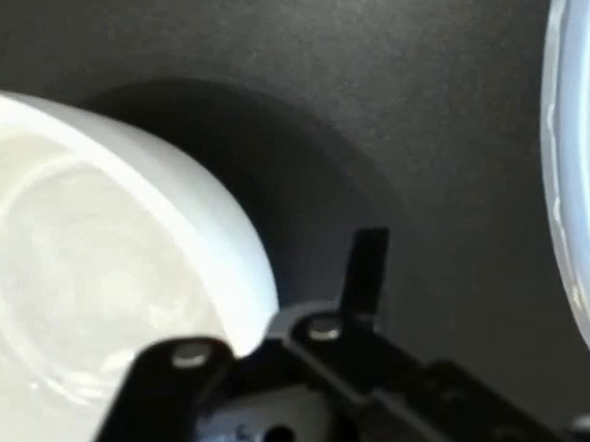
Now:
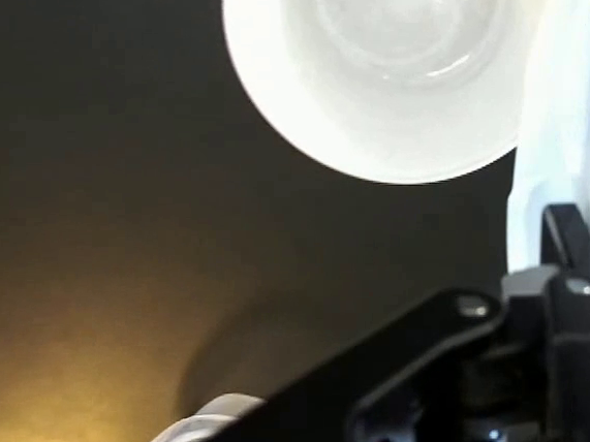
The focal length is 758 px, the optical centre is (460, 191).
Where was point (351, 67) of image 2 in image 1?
[6, 369]
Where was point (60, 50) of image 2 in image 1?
out of view
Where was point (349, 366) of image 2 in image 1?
on the gripper
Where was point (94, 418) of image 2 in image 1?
out of view
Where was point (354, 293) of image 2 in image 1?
out of view
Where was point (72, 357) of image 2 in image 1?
out of view
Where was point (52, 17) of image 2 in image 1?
out of view
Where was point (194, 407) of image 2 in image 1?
out of view
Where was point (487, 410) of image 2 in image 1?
on the gripper
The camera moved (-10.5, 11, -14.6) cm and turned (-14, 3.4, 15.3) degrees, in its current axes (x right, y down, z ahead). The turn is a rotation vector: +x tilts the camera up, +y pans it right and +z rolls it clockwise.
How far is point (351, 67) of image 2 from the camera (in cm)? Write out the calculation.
Same point in image 1: (6, 369)
Lens distortion: small
Without the rotation = (6, 369) rotated by (14, -3.4, -15.3) degrees = (5, 303)
Shift in x = 5 - 351 = -346 px
Pixels from centre = 5 - 460 = -455 px
Depth = (focal length × move right - pixels from centre × move ahead) / shift = (758 × (-10.5) - (-455) × (-14.6)) / (-346) = (-7959 - 6643) / (-346) = -14602 / (-346) = 42.2 cm
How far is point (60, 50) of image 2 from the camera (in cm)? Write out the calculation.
Same point in image 1: out of view, so can't triangulate
Depth by eye ≈ 43.9 cm
